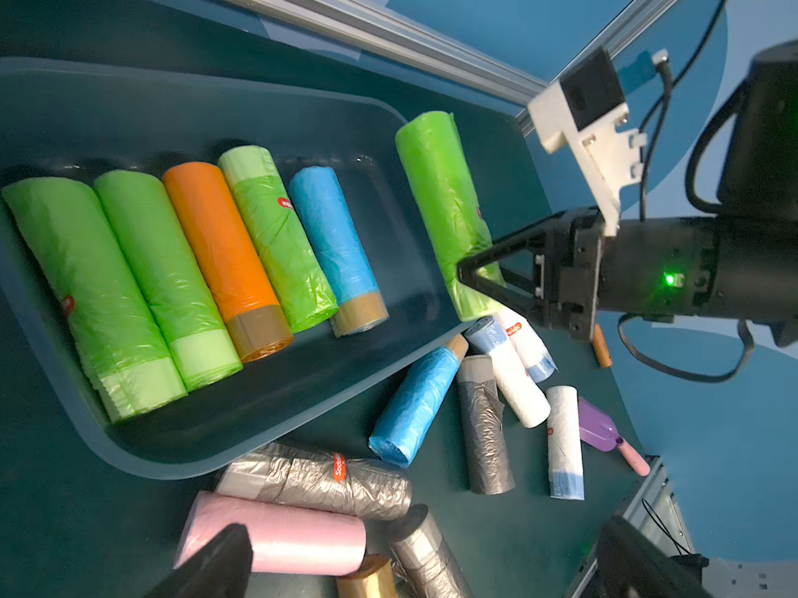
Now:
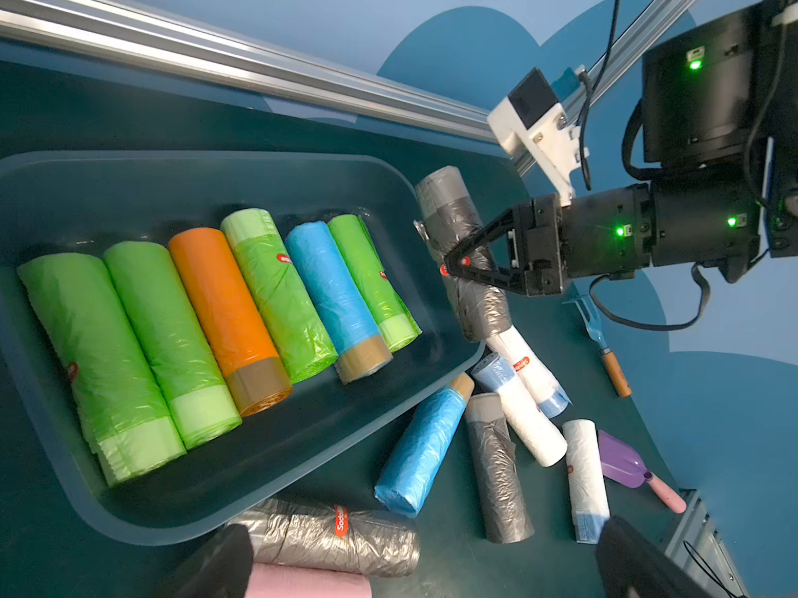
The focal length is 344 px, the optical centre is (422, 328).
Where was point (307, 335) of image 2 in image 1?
[309, 285]
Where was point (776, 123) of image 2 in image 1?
moved
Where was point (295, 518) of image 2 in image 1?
[296, 462]
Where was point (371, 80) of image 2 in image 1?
[379, 11]
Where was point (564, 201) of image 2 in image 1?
moved
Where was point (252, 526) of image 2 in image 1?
[255, 467]
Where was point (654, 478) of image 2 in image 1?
[625, 444]
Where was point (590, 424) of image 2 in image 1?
[572, 391]
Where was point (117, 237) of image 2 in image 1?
[107, 165]
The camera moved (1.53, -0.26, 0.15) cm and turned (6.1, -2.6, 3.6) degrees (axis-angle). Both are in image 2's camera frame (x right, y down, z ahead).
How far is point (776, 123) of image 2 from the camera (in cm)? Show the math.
Same point in image 1: it moved, so can't triangulate
Estimated depth ~ 17.5 cm
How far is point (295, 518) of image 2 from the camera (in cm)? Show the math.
Same point in image 1: (296, 462)
Lens distortion: small, but non-square pixels can throw off triangulation
Estimated depth ~ 24.1 cm
